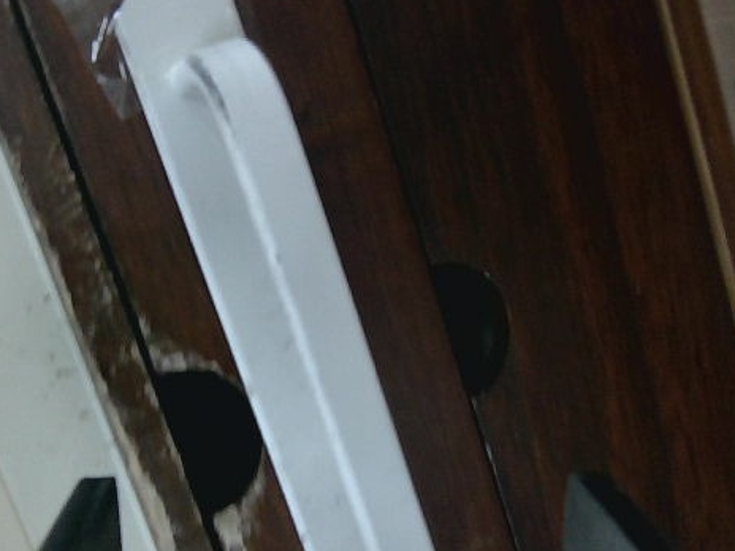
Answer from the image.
Before grasping the white bar handle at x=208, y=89, what lateral and vertical alignment move is needed?
1: 3 cm to the right / 8 cm down
2: 3 cm to the left / 8 cm up
3: 3 cm to the right / 8 cm up
4: 3 cm to the left / 8 cm down
2

How far away does the white bar handle sit from the point where this was shot?
1: 4 cm
2: 31 cm
3: 7 cm
4: 15 cm
4

